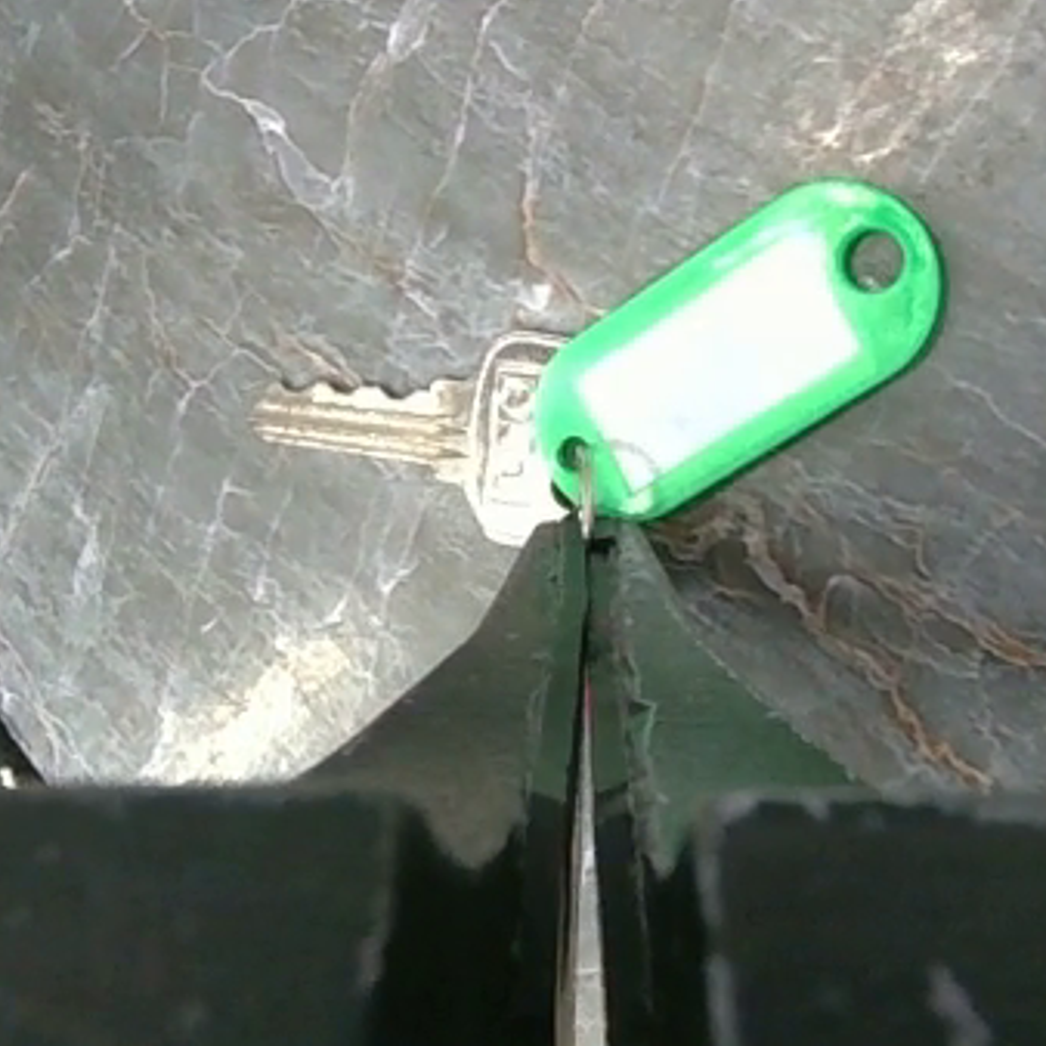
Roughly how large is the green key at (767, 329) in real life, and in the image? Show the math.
Real size ≈ 4.9 cm
Edge pixels: (556, 462), (926, 230)
Apparent size = √((926 - 556)² + (462 - 230)²) = 437 px
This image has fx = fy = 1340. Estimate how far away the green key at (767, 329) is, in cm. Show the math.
Depth = focal length · real size / apparent size = 1340 · 4.9 / 437 = 15.0 cm
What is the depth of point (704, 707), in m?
0.094
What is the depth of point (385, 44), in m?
0.159
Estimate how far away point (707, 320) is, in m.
0.142
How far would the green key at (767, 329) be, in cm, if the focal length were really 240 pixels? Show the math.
Depth = focal length · real size / apparent size = 240 · 4.9 / 437 = 2.7 cm
